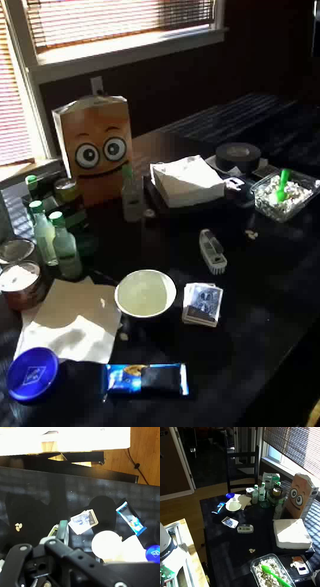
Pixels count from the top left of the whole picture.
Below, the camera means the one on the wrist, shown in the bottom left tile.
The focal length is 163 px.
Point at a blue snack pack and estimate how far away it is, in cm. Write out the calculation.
Pixel: (131, 518)
Edges: (120, 505), (142, 532)
Apparent size = √((142 - 120)² + (532 - 505)²) = 35 px
Physical size ≈ 14.1 cm
Distance = focal length × physical size / apparent size = 163 × 14.1 / 35 = 65.7 cm
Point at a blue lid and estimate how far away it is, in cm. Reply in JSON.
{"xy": [156, 554], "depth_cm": 67.2}
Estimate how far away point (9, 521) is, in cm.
66.6
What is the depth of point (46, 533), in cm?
66.9
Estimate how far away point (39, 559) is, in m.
0.111
